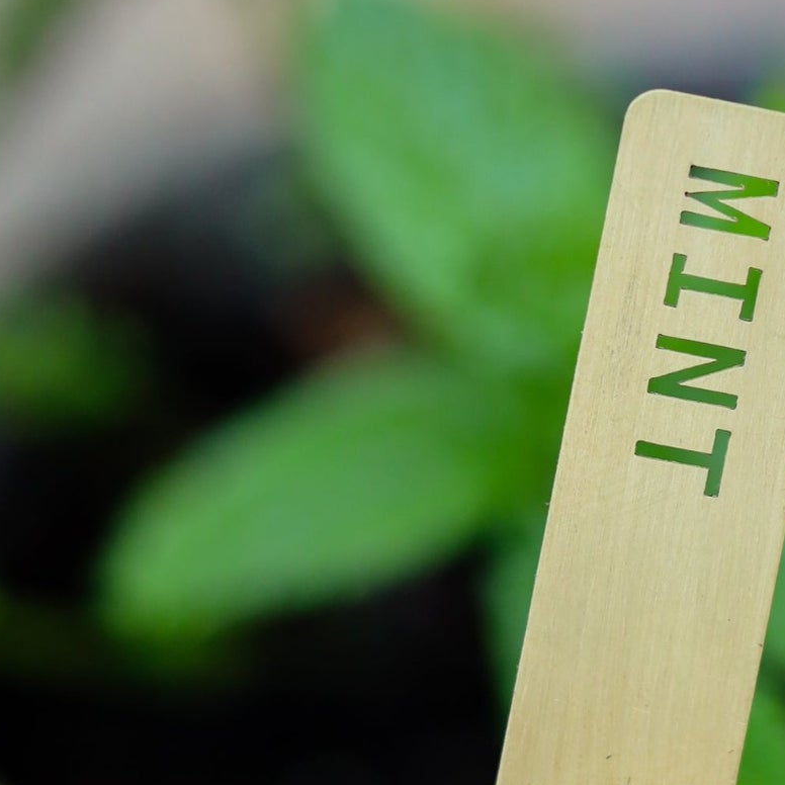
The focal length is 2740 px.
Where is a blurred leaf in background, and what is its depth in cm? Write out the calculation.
Location: (311, 501)
Opposite edges: (104, 592), (488, 422)
Apparent size = sqrt((488 - 104)^2 + (592 - 422)^2) = 420 px
Real size ≈ 4.6 cm
Depth = focal length * real size / apparent size = 2740 * 4.6 / 420 = 30.0 cm
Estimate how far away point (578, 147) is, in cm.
31.3
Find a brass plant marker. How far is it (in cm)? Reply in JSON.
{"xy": [644, 642], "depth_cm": 22.8}
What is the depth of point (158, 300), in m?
0.399
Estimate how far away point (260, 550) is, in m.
0.295
